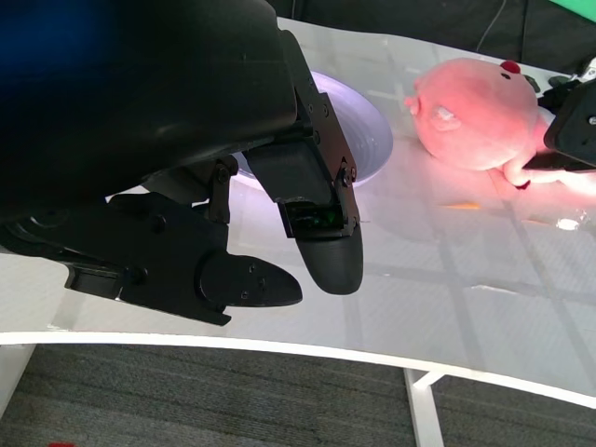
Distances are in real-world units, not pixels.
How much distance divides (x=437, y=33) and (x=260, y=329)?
94.4 cm

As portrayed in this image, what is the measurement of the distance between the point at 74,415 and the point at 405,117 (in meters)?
0.877

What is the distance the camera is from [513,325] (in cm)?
27.9

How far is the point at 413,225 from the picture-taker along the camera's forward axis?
12.89 inches

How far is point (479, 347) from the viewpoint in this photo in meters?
0.261

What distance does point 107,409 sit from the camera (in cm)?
79.7

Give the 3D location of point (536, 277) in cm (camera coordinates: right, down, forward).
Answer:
(20.3, 4.7, 31.9)

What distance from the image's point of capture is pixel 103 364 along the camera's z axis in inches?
33.52

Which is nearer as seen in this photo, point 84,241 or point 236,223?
point 84,241

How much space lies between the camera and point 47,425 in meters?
0.758

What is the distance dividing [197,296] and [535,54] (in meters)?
1.114

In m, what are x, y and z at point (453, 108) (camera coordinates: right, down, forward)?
(0.140, -0.107, 0.341)

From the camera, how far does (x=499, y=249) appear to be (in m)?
0.332

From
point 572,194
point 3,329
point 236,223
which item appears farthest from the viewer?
point 572,194

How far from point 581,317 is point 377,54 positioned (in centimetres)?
43.5

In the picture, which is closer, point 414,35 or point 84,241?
point 84,241

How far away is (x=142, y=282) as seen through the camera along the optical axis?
0.093 meters
